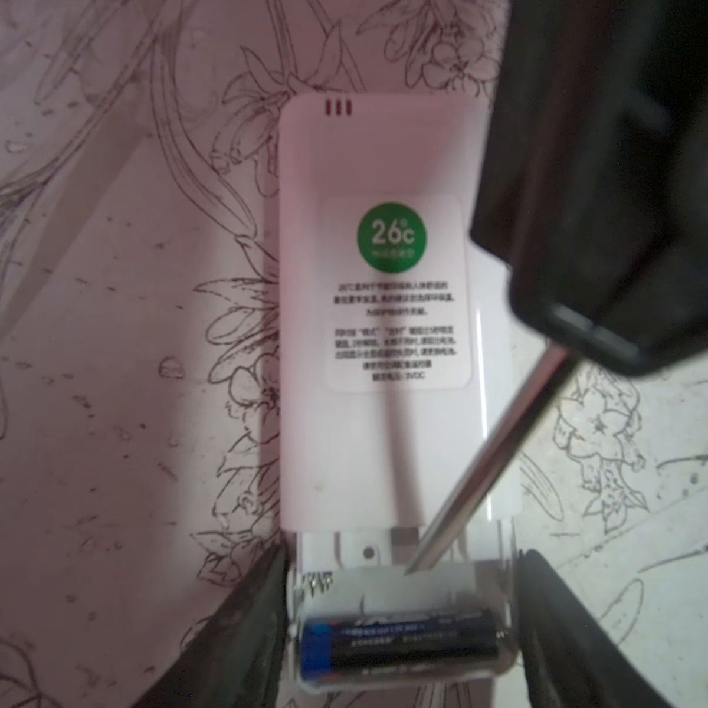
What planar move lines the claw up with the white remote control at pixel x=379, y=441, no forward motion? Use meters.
Correction is 0.004m to the left and 0.033m up.
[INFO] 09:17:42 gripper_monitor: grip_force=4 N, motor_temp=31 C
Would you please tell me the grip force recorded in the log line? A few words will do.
4 N
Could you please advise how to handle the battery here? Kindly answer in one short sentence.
Grip it gently and avoid piercing its casing with anything sharp.
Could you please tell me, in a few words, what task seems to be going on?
Changing a remote control's batteries
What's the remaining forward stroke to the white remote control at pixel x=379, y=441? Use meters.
0.006m in the pointing direction.
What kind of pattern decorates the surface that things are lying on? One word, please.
Floral
